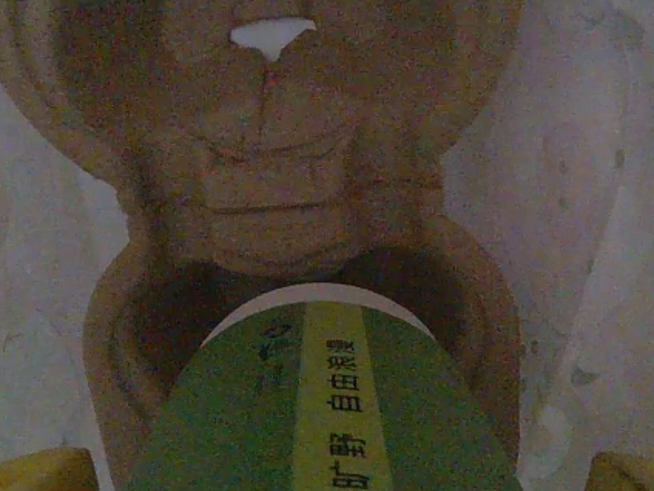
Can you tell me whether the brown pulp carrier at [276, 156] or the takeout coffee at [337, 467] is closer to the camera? takeout coffee
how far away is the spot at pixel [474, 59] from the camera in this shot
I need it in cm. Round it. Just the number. 13
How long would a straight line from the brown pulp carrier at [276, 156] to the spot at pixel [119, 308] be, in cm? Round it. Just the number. 6
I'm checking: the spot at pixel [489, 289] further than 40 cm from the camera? no
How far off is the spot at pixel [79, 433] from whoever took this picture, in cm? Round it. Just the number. 21
